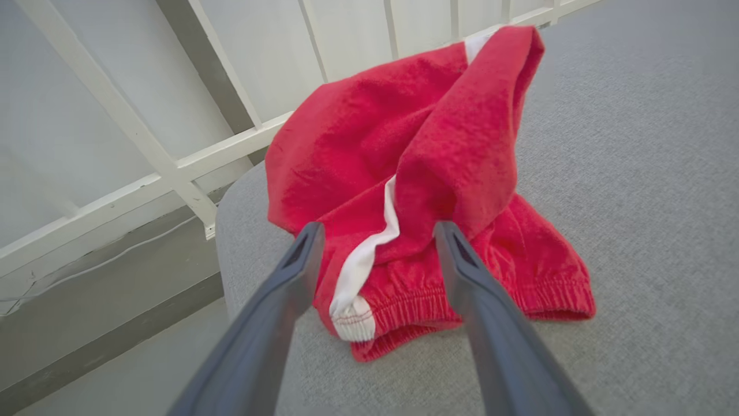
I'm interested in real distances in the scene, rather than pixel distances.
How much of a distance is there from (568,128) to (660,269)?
119 mm

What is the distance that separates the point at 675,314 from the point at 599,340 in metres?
0.039

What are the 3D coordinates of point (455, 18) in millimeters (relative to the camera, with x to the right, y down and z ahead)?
(212, -463, 684)

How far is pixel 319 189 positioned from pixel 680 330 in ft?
0.622

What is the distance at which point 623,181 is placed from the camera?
0.174m

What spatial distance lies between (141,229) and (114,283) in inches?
5.66

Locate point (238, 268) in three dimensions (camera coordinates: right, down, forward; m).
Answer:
(-0.099, 0.047, 0.214)

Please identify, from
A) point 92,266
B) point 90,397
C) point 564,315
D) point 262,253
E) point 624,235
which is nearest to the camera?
point 564,315

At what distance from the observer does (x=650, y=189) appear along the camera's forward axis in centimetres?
16.8

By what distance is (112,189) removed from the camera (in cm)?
55.8

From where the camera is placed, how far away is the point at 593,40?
296mm

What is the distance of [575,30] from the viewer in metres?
0.318

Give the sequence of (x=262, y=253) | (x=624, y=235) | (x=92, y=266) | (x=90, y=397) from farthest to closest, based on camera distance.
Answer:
(x=92, y=266) → (x=90, y=397) → (x=262, y=253) → (x=624, y=235)

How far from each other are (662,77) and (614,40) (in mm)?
85

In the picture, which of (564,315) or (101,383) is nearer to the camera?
(564,315)

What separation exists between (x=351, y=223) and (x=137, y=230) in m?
0.735

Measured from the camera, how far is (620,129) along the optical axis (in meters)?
0.203

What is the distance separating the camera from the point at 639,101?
220 mm

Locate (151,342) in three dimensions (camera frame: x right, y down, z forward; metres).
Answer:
(-0.429, 0.266, 0.540)

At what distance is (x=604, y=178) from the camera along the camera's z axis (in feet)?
0.585

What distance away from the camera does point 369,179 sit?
0.173 meters

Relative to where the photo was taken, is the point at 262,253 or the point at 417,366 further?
the point at 262,253

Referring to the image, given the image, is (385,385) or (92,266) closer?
(385,385)
